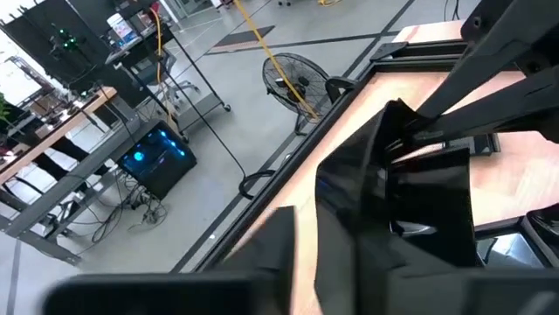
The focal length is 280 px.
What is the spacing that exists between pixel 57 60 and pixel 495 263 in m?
3.177

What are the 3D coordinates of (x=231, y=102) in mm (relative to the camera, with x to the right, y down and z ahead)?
(-575, -648, 3212)

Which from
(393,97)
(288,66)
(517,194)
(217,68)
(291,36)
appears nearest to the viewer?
(517,194)

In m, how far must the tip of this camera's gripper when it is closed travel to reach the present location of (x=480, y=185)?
0.327

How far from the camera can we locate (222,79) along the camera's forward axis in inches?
153.90

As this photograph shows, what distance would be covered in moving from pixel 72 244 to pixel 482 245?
10.460ft

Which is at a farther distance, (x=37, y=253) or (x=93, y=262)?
(x=37, y=253)

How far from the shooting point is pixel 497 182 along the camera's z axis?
1.092 feet

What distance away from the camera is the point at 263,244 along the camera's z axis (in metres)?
0.070

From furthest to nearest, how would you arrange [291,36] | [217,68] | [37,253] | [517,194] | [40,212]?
[217,68] → [291,36] → [37,253] → [40,212] → [517,194]

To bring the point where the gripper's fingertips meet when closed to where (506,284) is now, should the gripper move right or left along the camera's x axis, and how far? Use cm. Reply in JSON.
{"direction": "right", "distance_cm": 1.7}

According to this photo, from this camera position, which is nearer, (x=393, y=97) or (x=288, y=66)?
(x=393, y=97)

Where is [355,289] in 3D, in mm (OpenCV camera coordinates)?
(20, 34, 74)

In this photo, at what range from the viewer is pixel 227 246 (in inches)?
17.92

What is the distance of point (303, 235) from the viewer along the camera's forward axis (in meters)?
0.409

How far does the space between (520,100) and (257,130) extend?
2437 mm

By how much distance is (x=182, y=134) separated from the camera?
3018mm

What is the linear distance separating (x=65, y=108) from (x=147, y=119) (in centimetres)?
68.6

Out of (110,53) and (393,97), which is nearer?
(393,97)

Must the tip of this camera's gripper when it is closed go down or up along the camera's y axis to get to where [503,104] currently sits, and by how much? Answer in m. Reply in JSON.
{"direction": "up", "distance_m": 0.040}

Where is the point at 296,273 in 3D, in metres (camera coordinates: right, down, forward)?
(0.020, 0.150, 0.373)

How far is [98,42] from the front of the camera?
2453 millimetres

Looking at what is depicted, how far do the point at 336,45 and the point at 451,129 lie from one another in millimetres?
3232

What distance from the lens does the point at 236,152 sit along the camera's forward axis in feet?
7.932

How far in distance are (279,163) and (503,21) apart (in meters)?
1.924

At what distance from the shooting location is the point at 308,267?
0.371m

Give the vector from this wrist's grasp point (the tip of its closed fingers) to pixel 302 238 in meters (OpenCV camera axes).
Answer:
(0.020, 0.093, 0.297)
